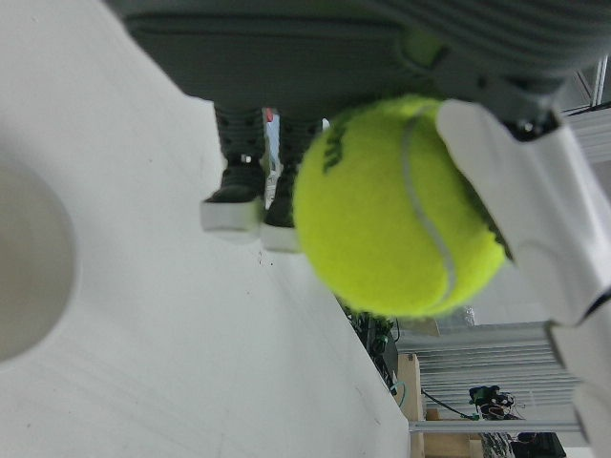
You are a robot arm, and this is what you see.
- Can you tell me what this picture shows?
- A close-up from a robot's gripper shows a yellow-green tennis ball above a white surface, with a round whitish object at the left edge and shelves and cables in the background.
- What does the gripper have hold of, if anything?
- A tennis ball.
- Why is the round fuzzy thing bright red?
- It isn't red; it's yellow-green.
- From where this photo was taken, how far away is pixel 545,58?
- 6.7 centimeters.
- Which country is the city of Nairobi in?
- Kenya
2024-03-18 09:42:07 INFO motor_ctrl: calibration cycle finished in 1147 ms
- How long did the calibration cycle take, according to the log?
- 1147 ms
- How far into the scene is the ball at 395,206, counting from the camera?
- 9.6 centimeters.
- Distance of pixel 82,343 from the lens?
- 33.0 centimeters.
